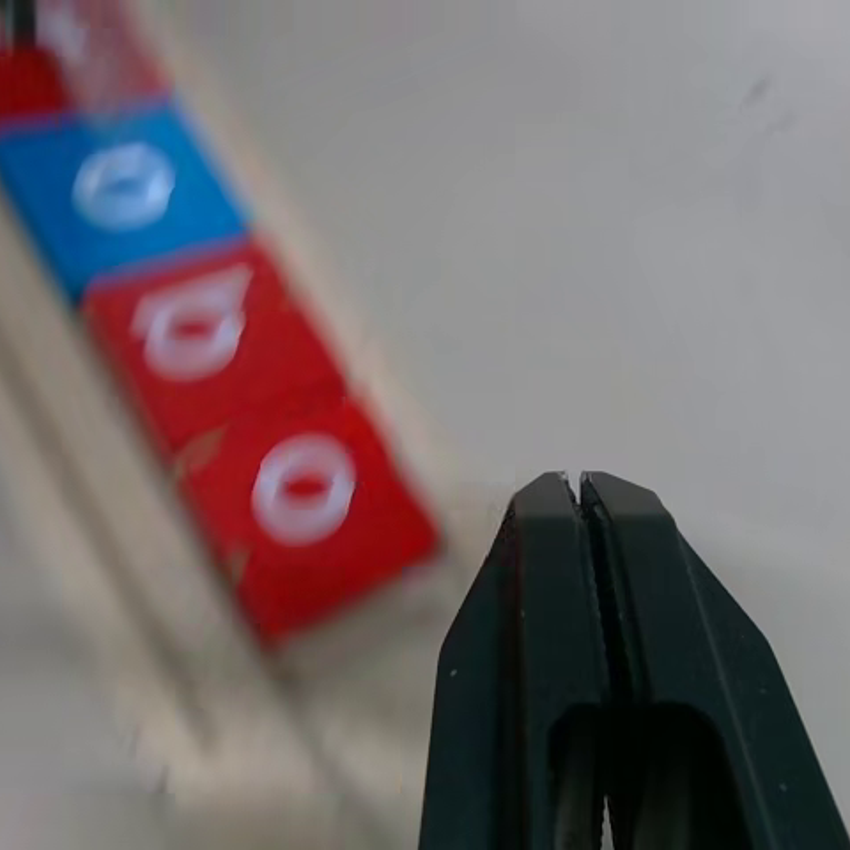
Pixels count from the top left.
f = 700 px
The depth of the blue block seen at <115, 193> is 11.4 centimeters.
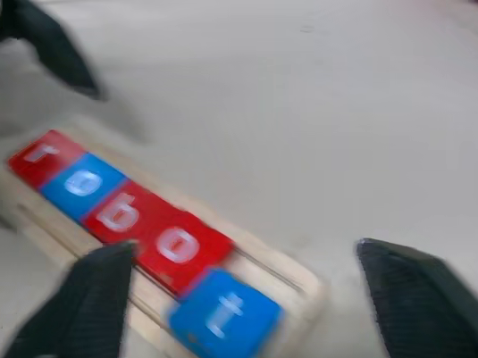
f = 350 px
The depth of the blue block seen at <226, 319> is 12.3 centimeters.
